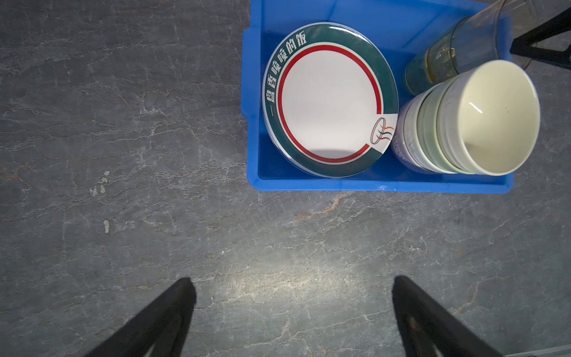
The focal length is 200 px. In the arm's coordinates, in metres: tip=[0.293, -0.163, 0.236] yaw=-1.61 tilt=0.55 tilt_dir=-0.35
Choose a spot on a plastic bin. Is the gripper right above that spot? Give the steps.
Plastic bin: at (403, 25)
Going straight down, the gripper lands at: (259, 219)
Error right in the picture ≈ 0.206 m
Error up in the picture ≈ 0.270 m
Picture right, in the arm's axes = (cos(yaw), sin(yaw)) = (cos(-1.61), sin(-1.61)) = (-0.039, -0.999)
Picture up, in the arm's axes = (-sin(yaw), cos(yaw)) = (0.999, -0.039)
Move = error right * picture right + error up * picture up = 0.206 * (-0.039, -0.999) + 0.270 * (0.999, -0.039) = (0.262, -0.216) m
Goal = tip + move = (0.293, -0.163) + (0.262, -0.216) = (0.555, -0.379) m
Length of the move = sqrt(0.262^2 + (-0.216)^2) = 0.340 m
Lined up (within 0.02 m)? 0.340 >= 0.02, so no
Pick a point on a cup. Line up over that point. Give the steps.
Cup: at (488, 112)
Going straight down, the gripper lands at: (259, 219)
Error right in the picture ≈ 0.278 m
Error up in the picture ≈ 0.134 m
Picture right, in the arm's axes = (cos(yaw), sin(yaw)) = (cos(-1.61), sin(-1.61)) = (-0.039, -0.999)
Picture up, in the arm's axes = (-sin(yaw), cos(yaw)) = (0.999, -0.039)
Move = error right * picture right + error up * picture up = 0.278 * (-0.039, -0.999) + 0.134 * (0.999, -0.039) = (0.123, -0.283) m
Goal = tip + move = (0.293, -0.163) + (0.123, -0.283) = (0.416, -0.446) m
Length of the move = sqrt(0.123^2 + (-0.283)^2) = 0.309 m
Lined up before the move (within 0.02 m)? 0.309 >= 0.02, so no
